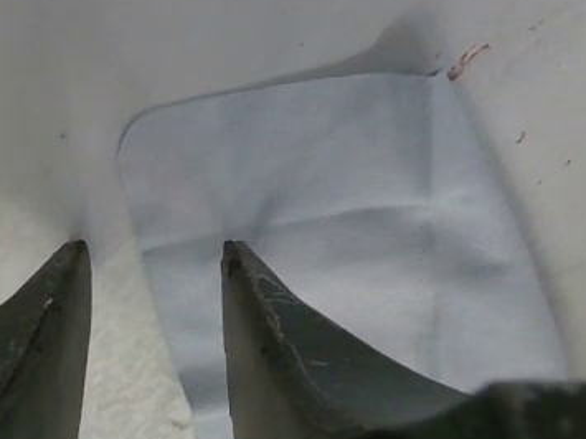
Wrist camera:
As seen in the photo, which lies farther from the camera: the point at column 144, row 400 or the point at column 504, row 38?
point at column 144, row 400
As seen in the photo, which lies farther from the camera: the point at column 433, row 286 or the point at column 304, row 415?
point at column 433, row 286
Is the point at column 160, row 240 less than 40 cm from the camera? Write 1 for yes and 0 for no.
1
